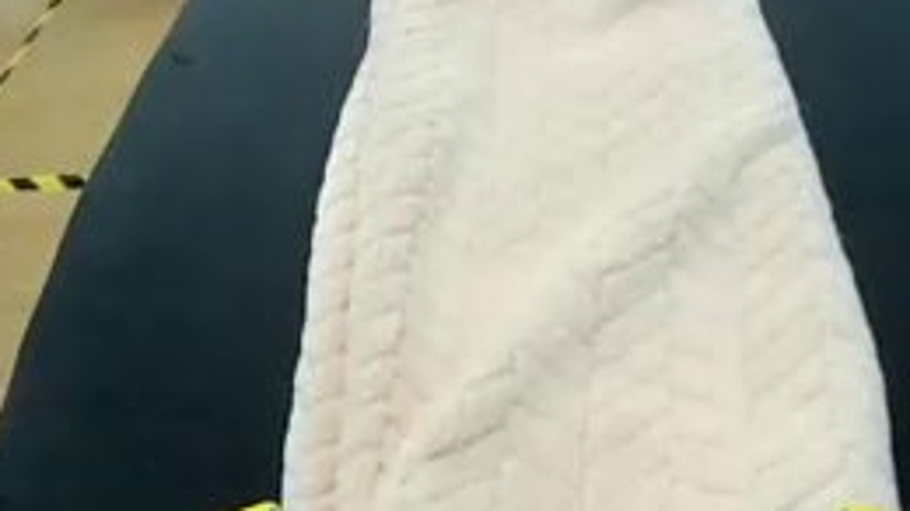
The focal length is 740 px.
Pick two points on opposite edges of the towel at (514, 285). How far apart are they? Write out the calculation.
Physical span ≈ 19.5 cm
Edges: (304, 308), (840, 250)
Span in the image = √((840 − 304)² + (308 − 250)²) = 539 px
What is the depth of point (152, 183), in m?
0.33
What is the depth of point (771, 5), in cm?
37.8
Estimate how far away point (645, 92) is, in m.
0.31
